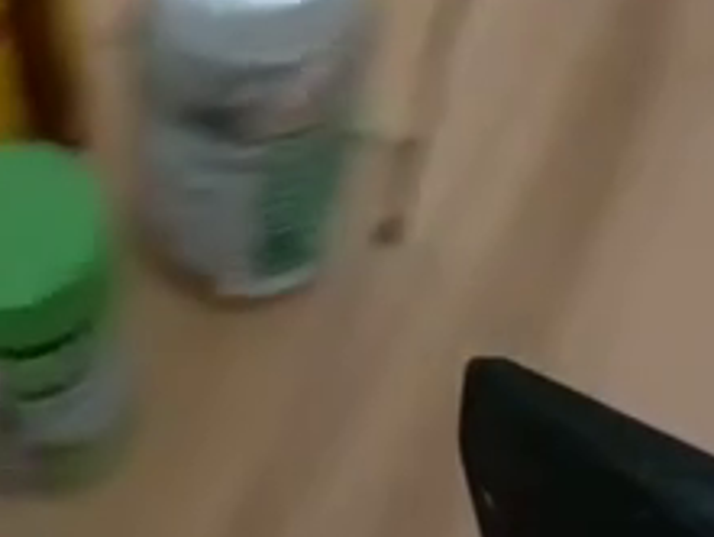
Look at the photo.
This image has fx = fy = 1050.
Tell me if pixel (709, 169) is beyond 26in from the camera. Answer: no
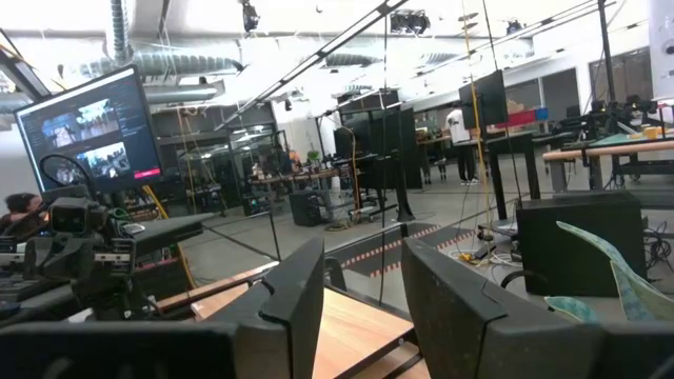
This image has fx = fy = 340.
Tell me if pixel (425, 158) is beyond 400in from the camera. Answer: no
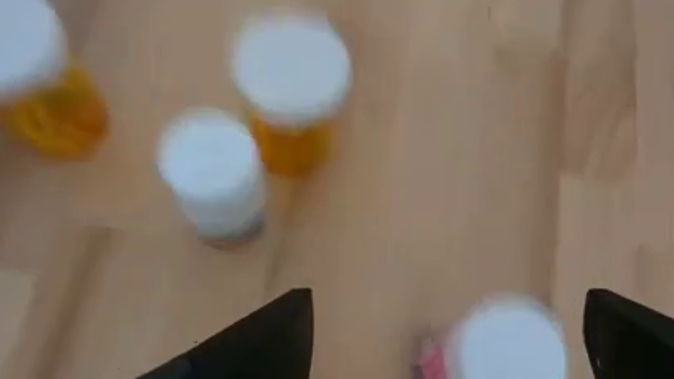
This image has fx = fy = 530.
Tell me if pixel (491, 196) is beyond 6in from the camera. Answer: yes
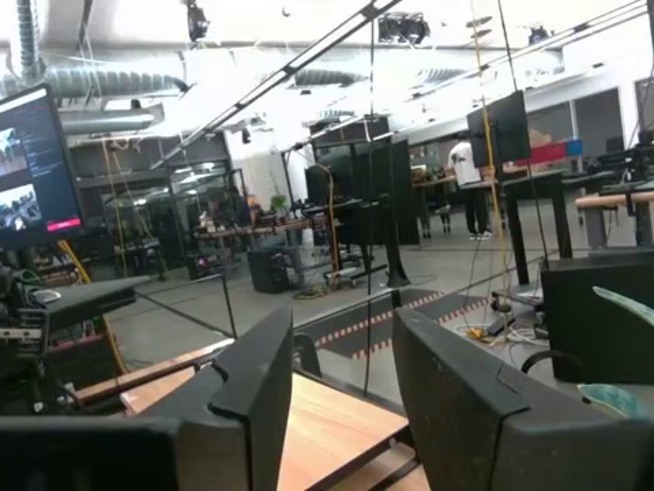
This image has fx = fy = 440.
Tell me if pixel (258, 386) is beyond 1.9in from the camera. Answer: yes
